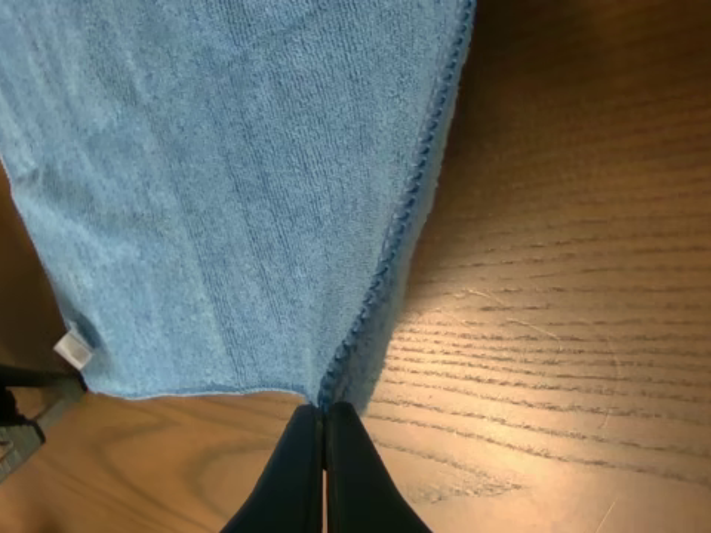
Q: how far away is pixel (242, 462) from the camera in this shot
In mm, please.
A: Roughly 256 millimetres.
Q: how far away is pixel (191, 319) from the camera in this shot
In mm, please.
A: Roughly 239 millimetres.
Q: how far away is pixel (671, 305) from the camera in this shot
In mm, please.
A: Roughly 146 millimetres.
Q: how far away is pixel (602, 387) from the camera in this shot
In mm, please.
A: Roughly 162 millimetres.
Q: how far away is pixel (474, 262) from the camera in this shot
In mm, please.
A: Roughly 169 millimetres.
